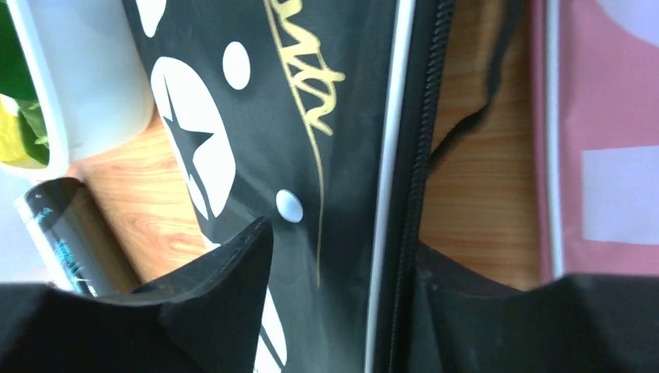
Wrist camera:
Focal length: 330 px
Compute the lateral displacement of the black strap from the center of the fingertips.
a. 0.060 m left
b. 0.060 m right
b.
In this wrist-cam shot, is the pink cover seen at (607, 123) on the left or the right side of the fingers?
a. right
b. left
a.
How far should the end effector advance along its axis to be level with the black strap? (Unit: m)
0.015 m.
